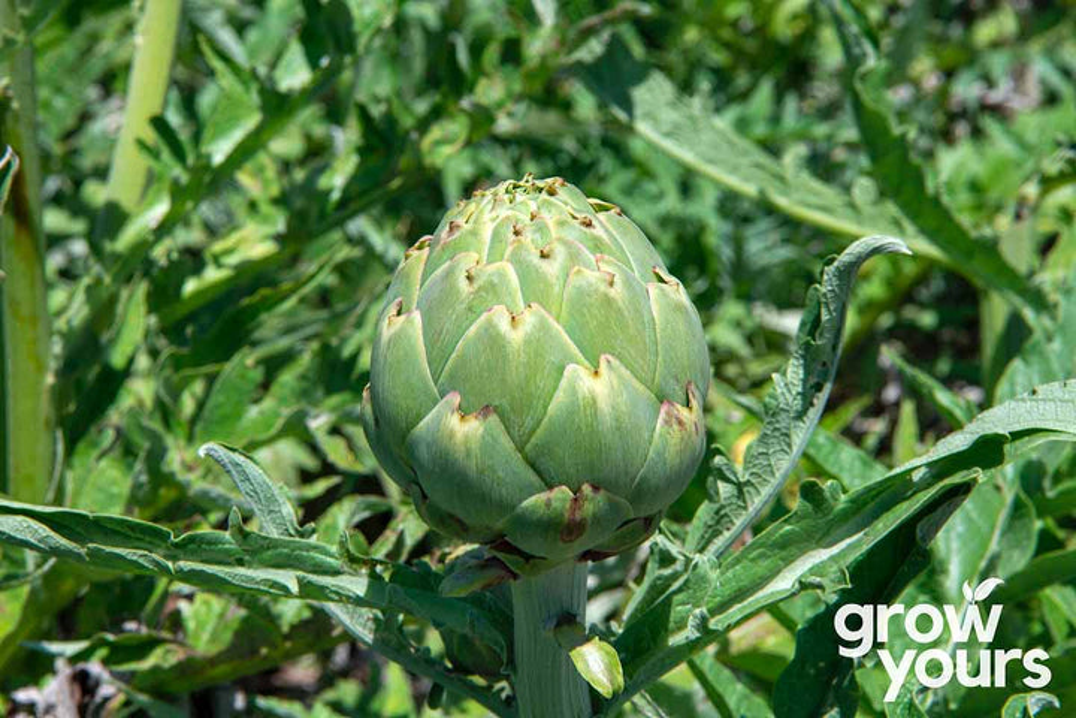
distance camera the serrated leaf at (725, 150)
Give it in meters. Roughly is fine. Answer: 0.89
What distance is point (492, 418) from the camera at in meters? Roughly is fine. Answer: 0.52
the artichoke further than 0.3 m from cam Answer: Yes
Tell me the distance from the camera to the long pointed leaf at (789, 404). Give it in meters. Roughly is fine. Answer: 0.58
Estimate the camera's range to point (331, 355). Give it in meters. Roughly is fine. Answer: 0.80
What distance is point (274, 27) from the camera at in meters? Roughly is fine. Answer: 1.03
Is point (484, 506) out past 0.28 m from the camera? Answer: Yes
